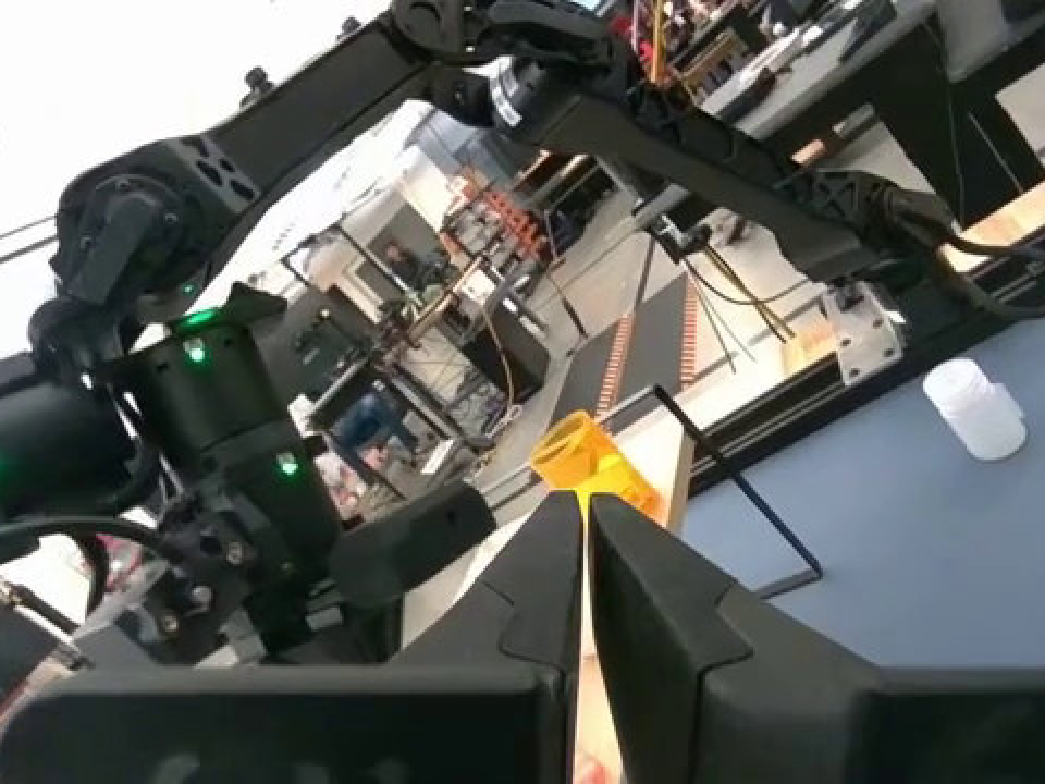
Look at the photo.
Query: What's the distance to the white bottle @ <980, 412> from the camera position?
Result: around 42.0 centimetres
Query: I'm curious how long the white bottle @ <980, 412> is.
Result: around 7.0 centimetres
